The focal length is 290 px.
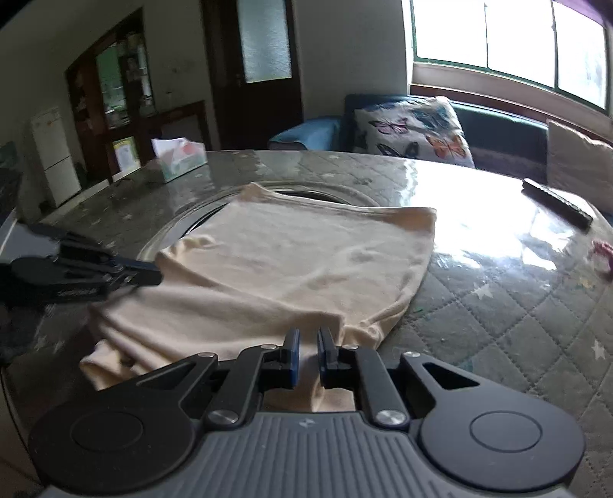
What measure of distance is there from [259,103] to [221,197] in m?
2.137

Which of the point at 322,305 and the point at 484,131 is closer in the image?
the point at 322,305

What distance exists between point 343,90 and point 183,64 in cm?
151.0

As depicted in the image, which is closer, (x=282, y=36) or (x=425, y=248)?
(x=425, y=248)

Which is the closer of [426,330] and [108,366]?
[108,366]

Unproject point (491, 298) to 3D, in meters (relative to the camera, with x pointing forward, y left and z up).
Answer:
(0.220, -0.169, -0.031)

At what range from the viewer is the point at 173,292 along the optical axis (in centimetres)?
23.3

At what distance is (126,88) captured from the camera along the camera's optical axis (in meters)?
2.281

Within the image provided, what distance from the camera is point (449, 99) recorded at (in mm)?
1610

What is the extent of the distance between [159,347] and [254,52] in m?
2.683

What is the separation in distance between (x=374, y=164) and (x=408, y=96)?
1.431 m

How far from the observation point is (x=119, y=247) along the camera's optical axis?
346 millimetres

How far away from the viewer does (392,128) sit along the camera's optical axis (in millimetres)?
1340

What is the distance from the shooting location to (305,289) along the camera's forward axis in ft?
0.823

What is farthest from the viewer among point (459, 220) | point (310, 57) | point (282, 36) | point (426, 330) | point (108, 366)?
point (282, 36)

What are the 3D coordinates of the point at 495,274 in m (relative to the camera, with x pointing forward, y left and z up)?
(0.245, -0.193, -0.009)

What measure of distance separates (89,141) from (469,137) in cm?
459.8

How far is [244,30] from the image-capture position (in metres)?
1.842

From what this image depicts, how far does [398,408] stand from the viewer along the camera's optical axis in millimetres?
59

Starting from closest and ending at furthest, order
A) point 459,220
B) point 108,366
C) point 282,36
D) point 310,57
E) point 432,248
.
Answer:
point 108,366
point 432,248
point 459,220
point 310,57
point 282,36

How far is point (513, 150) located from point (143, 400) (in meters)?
1.950

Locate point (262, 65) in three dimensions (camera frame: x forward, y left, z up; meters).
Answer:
(2.057, 0.399, 1.776)

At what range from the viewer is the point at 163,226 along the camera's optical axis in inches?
14.99
